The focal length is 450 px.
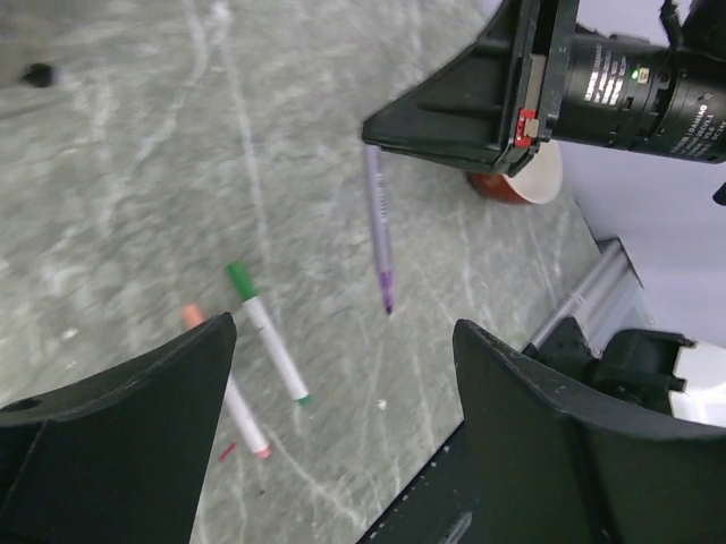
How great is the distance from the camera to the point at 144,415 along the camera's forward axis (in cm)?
9.0

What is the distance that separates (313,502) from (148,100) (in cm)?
33.0

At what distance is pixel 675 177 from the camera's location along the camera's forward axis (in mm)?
569

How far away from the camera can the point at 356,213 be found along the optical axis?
0.411 metres

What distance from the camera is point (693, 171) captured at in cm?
55.2

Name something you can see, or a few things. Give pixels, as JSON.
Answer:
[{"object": "red-and-white bowl", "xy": [521, 185]}]

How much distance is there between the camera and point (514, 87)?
9.05 inches

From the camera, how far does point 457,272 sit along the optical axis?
47.0 centimetres

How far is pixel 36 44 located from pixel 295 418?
31.7 cm

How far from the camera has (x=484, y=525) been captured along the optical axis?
42.6 cm

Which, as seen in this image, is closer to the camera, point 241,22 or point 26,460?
point 26,460

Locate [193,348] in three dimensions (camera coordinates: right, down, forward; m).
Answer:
(-0.044, 0.019, 0.116)

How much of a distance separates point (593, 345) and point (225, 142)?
0.510 meters

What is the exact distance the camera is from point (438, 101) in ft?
0.816

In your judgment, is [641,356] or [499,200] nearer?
[641,356]

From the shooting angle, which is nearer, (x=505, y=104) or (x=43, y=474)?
(x=43, y=474)

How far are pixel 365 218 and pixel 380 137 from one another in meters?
0.163

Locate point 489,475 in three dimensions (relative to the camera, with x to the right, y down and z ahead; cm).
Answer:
(3.1, 4.8, 10.6)
